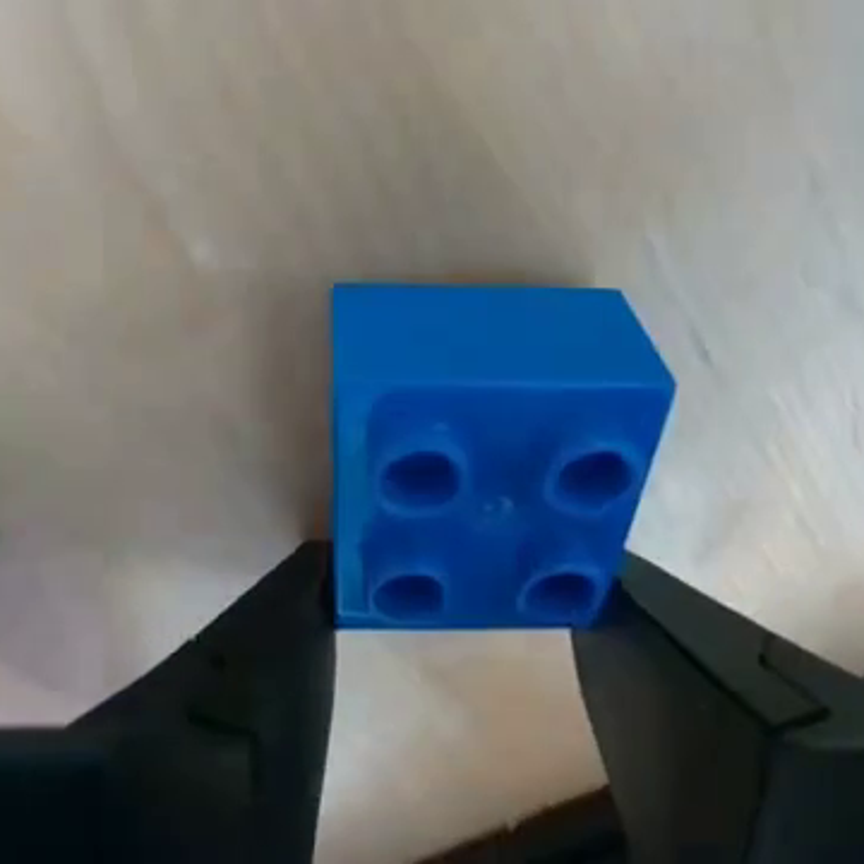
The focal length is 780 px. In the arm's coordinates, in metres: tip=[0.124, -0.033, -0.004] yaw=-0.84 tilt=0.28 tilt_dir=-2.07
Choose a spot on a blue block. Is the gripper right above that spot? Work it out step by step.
Blue block: pixel (498, 457)
Going straight down, the gripper lands at: (445, 544)
Offset right in the picture: about 0.000 m
Offset up in the picture: about 0.033 m
Picture right, in the arm's axes = (cos(yaw), sin(yaw)) = (cos(-0.84), sin(-0.84)) = (0.667, -0.745)
Picture up, in the arm's axes = (-sin(yaw), cos(yaw)) = (0.745, 0.667)
Move = offset right * picture right + offset up * picture up = 0.000 * (0.667, -0.745) + 0.033 * (0.745, 0.667) = (0.025, 0.022) m
New position = tip + move = (0.124, -0.033) + (0.025, 0.022) = (0.149, -0.011) m
Distance to move = sqrt(0.025^2 + 0.022^2) = 0.033 m
Lined up (within 0.02 m)? 0.033 >= 0.02, so no
